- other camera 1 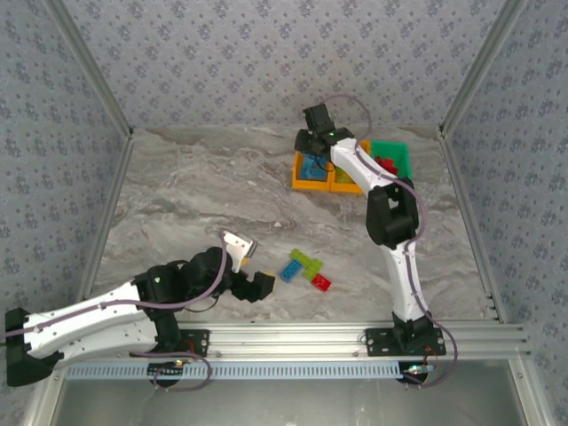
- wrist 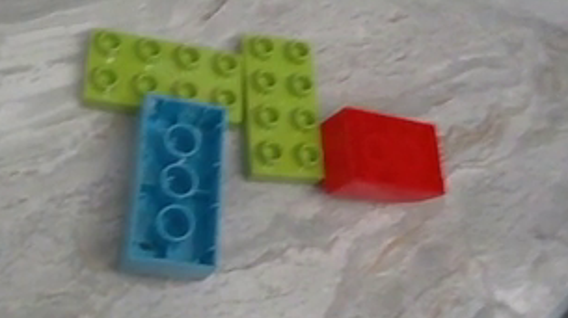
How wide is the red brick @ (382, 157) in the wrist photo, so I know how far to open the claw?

5.1 cm

